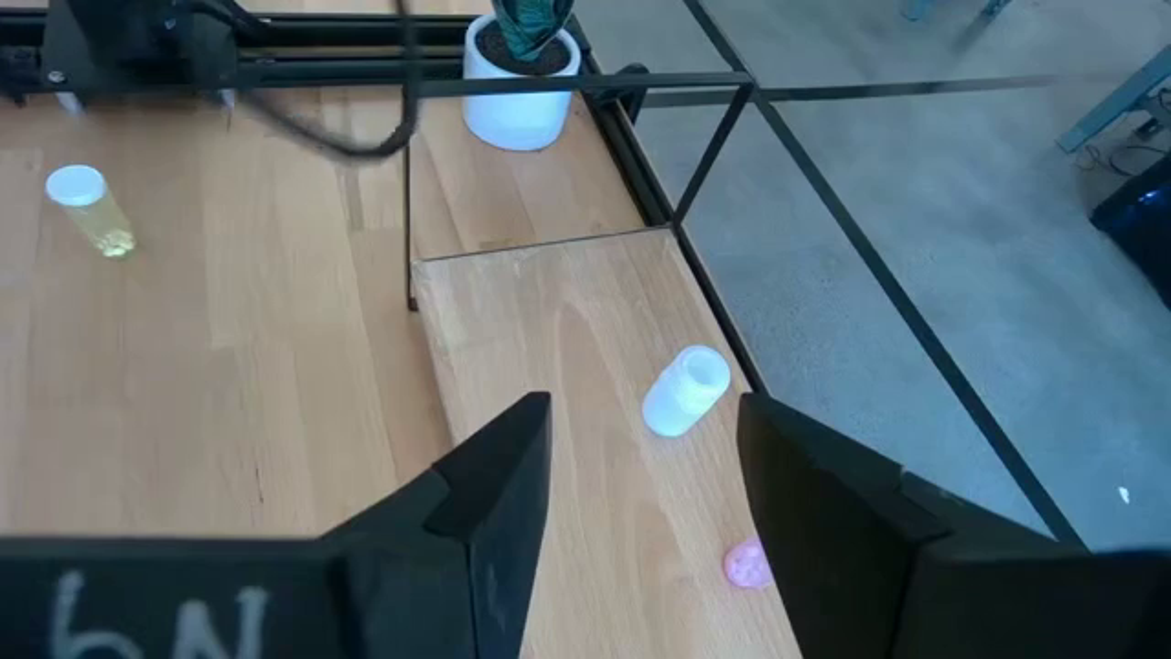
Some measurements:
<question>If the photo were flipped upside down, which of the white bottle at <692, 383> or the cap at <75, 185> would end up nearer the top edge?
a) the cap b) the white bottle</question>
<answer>b</answer>
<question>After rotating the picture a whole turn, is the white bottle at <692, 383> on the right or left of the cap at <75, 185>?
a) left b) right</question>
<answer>b</answer>
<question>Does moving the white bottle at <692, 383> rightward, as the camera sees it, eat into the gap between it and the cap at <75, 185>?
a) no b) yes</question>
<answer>a</answer>
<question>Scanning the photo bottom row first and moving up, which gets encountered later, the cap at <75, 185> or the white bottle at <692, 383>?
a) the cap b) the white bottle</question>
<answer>a</answer>
